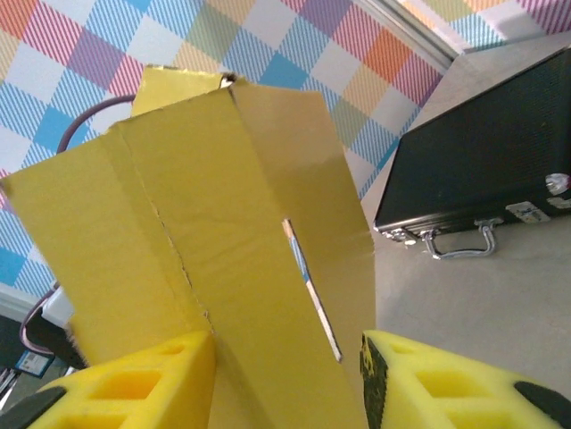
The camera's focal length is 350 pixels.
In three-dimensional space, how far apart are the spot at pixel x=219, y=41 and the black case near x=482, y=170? The distance is about 57.6 cm.
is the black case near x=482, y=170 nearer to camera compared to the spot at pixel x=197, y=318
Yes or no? No
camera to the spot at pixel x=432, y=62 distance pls 81.0 cm from the camera.
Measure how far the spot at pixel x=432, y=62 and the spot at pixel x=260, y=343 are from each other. approx 88.9 cm
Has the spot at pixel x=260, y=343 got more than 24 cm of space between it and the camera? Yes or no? No
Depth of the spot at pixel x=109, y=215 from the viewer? Looks like 9.5 cm.
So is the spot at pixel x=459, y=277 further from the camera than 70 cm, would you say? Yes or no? No
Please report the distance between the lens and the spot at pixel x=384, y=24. That's 77.2 cm.
